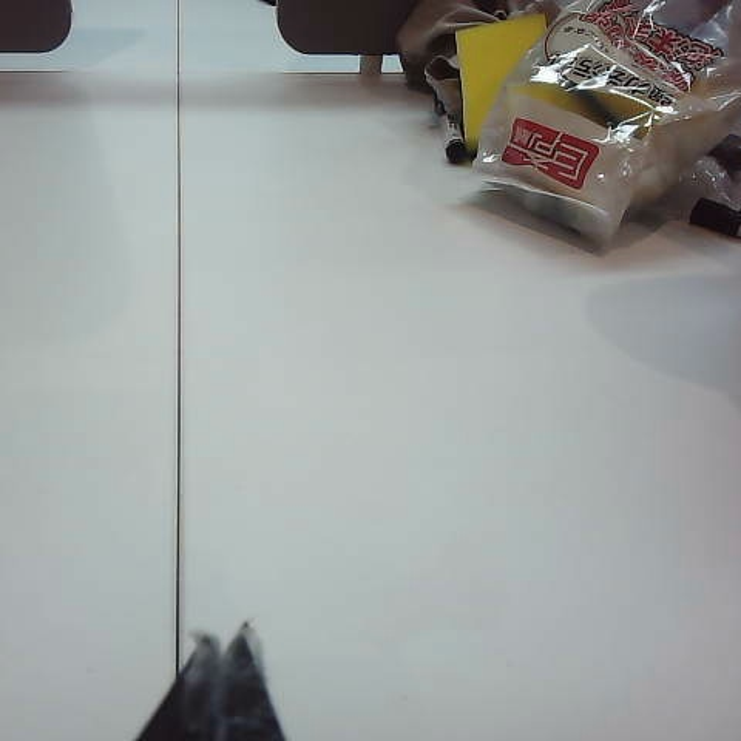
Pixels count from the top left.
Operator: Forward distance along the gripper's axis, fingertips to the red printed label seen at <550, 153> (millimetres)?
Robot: 389 mm
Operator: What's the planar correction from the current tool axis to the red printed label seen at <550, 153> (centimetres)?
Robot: Right: 16.2 cm; down: 3.5 cm
